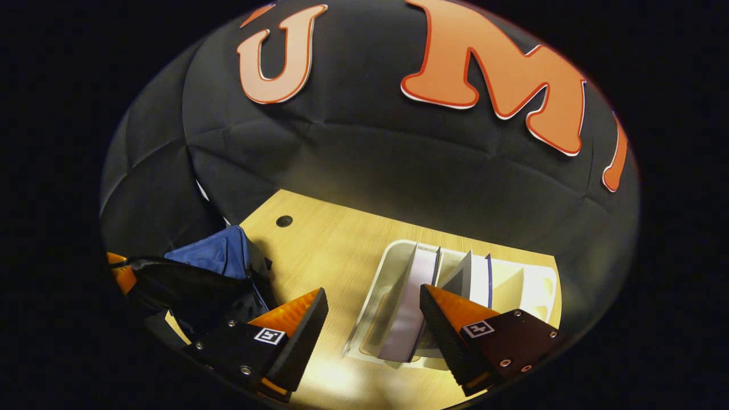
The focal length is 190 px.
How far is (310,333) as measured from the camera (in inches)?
3.48

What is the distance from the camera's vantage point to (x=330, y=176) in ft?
1.57

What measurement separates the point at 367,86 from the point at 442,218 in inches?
15.49

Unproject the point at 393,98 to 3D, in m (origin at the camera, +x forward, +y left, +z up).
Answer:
(0.253, -0.047, 0.210)

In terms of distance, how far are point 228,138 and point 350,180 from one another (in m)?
0.47

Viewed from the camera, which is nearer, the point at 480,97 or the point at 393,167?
the point at 480,97

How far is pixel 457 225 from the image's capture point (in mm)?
453

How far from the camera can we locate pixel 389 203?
482 millimetres

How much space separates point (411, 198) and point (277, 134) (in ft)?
1.28

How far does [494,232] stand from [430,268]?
0.36m

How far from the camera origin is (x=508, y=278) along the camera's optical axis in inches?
9.54

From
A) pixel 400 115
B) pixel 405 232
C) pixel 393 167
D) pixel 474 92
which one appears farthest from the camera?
pixel 405 232

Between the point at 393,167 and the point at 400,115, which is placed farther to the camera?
the point at 393,167

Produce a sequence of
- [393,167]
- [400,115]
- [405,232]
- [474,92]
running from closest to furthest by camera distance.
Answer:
[474,92]
[400,115]
[393,167]
[405,232]

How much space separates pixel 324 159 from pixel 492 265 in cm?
44.5

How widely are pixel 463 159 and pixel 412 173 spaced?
4.51 inches

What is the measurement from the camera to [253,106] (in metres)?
0.34

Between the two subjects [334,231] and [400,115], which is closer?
[400,115]

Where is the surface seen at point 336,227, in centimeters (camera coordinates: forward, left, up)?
(52.9, 8.2, -6.0)

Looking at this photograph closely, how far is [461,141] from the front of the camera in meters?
0.27

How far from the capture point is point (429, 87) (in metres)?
0.21

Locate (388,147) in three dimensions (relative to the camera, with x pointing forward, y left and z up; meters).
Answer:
(0.340, -0.046, 0.138)

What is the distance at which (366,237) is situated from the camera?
501mm
